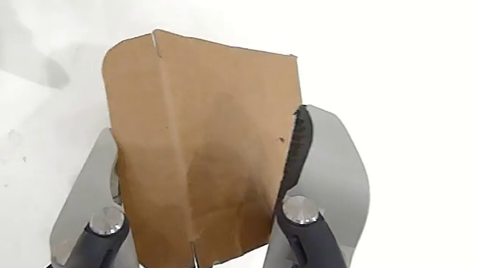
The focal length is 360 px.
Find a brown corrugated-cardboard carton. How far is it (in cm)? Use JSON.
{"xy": [201, 115], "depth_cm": 12.1}
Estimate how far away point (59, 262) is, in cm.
8.0
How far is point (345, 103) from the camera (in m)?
0.28
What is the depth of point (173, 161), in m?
0.11
